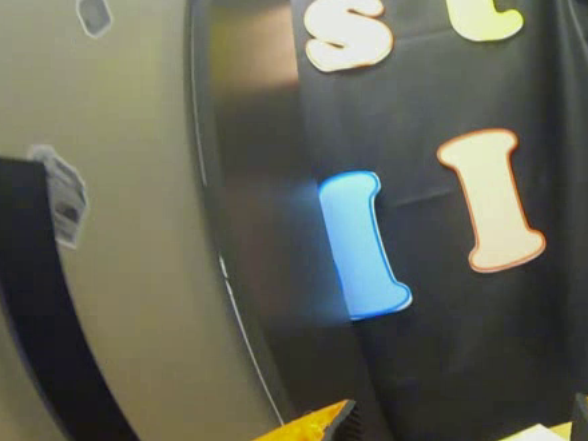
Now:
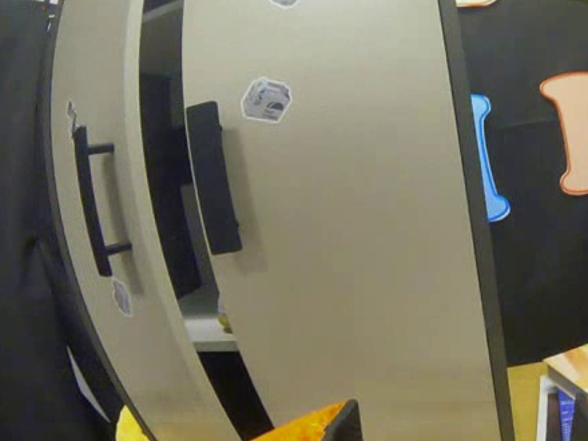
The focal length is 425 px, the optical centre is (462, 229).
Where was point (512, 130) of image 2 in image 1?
[407, 207]
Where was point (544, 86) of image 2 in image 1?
[442, 151]
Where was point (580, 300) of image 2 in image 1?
[505, 384]
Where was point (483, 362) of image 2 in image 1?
out of view
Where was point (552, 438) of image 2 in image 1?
out of view
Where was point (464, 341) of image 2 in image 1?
out of view
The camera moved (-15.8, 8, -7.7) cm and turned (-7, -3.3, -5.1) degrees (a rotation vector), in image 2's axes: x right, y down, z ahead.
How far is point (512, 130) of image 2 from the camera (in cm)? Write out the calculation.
Match in image 1: (407, 207)
Lens distortion: too large to triangulate
Depth ≈ 86.1 cm
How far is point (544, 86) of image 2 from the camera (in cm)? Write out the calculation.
Match in image 1: (442, 151)
Lens distortion: too large to triangulate
Depth ≈ 87.2 cm
